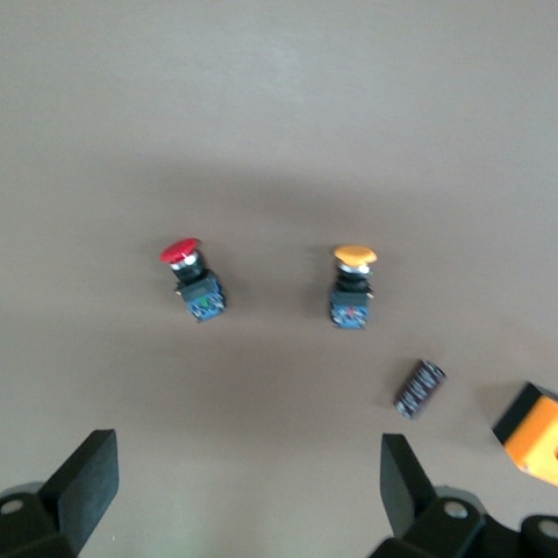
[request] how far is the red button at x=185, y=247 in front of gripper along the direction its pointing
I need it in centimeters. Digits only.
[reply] 27.9
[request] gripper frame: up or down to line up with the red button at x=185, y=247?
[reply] up
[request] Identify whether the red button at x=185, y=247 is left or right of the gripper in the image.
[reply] left
